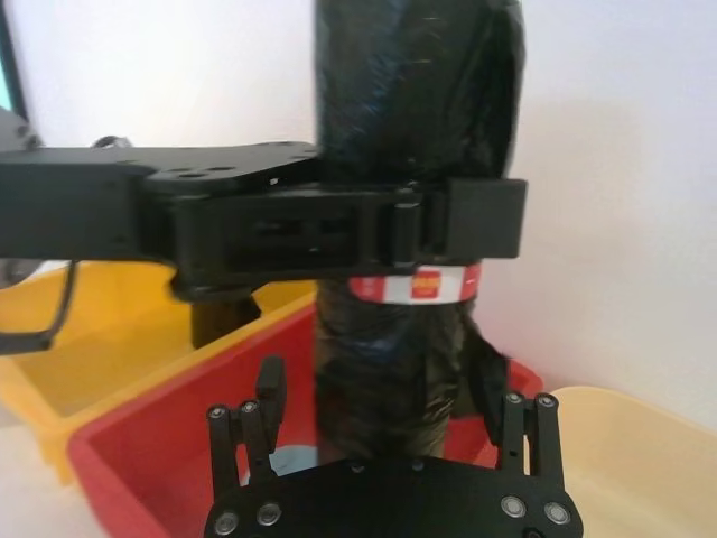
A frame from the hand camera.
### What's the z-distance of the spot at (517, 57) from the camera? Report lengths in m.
0.088

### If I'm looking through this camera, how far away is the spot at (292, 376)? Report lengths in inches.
14.0

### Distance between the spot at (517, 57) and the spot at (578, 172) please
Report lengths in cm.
21.0

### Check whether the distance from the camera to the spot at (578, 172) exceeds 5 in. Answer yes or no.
yes

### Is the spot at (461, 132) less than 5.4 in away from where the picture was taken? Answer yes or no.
yes

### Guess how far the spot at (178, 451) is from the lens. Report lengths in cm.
28.0

